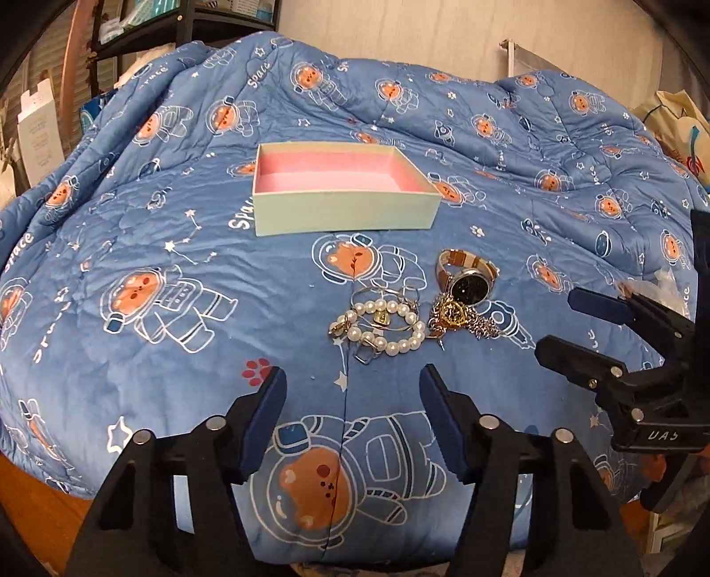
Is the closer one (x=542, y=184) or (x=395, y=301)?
(x=395, y=301)

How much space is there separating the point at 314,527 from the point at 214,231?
26.6 cm

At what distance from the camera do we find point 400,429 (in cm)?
14.4

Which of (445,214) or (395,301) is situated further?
(445,214)

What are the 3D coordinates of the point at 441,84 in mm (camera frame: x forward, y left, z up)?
(507, -222, 546)

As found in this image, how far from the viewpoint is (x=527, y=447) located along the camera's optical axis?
0.200ft

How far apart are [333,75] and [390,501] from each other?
0.69 metres

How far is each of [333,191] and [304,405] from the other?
18.5 centimetres

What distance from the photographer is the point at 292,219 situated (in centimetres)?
25.1

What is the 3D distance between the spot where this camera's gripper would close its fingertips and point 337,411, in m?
0.04

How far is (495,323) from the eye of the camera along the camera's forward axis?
21.5 centimetres

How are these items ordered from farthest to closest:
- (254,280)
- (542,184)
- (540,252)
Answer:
(542,184) > (540,252) > (254,280)

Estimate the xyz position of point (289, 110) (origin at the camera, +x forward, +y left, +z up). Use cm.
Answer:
(44.4, 13.1, 38.2)

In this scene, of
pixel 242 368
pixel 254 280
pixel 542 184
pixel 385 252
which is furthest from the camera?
pixel 542 184

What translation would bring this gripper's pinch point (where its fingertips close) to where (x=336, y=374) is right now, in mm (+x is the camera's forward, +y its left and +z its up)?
(35, 11, -12)

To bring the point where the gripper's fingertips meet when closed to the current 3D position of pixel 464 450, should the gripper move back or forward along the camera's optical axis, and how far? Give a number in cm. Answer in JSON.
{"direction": "back", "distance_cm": 6.6}

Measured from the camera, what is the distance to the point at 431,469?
0.13m

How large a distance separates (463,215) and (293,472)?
348 mm

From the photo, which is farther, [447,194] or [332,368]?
[447,194]

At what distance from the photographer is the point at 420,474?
4.99 inches

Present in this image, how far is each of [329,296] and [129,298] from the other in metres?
0.18

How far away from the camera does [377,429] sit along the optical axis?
5.65 inches

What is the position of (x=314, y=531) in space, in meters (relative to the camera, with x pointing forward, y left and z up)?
(0.100, 0.020, -0.119)

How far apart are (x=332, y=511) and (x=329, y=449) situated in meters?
0.04

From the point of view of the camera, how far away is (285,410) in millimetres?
142

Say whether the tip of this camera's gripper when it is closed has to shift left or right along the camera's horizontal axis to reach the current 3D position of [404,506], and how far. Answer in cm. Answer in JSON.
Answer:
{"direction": "right", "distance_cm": 2.8}

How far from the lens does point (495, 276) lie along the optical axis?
0.24 metres
